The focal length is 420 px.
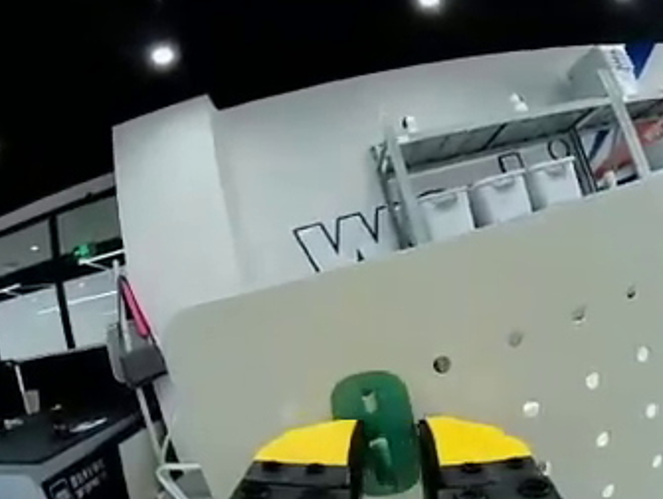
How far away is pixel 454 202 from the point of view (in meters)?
2.038

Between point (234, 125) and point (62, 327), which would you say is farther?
point (62, 327)

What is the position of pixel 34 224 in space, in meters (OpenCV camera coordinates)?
(-2.785, -0.174, 3.175)

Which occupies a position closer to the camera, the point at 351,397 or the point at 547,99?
the point at 351,397

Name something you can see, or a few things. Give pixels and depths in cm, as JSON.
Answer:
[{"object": "green hook", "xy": [377, 428], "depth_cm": 12.2}]

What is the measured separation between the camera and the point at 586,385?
123 mm

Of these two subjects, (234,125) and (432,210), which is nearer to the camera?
(432,210)

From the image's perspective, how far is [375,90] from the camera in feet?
8.940

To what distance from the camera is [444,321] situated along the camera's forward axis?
0.128m

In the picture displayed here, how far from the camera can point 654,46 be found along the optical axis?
271.0 cm

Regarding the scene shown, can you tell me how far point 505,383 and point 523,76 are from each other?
3.200 meters

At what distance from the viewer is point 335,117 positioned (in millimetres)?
2710

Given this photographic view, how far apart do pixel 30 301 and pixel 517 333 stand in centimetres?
412.2

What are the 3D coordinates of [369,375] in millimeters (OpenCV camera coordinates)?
(11, 40, 127)

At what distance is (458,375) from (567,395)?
0.139ft

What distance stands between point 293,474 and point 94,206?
12.204 ft

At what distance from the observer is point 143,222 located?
93.80 inches

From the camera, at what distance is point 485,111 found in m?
2.665
